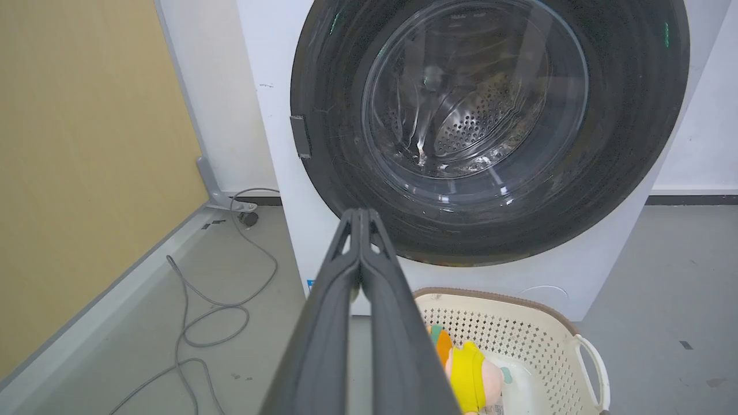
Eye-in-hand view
is point (486, 352) closer than 0.27 meters to the camera
Yes or no?
Answer: no
Point (222, 221) vs point (56, 185): is the first one nearer the camera? Yes or no?
Answer: no
Which object has the greater depth, point (230, 169) or point (214, 371)?
Answer: point (230, 169)
Find the distance between point (462, 335) and the camera. Measure in m. Number only.
Answer: 0.575
Estimate the distance that separates point (222, 221) and point (230, 169). Measure in m. Number only.
Answer: 0.210
I want to know how far point (554, 287) is from the camera. Measure in m. Number only.
Answer: 0.545
Work out how far point (554, 287) is from point (462, 335). Measure in m. Number only.
Answer: 0.205
Find the distance between point (214, 371) and point (56, 185). Measure in m. Number only.
Answer: 0.557
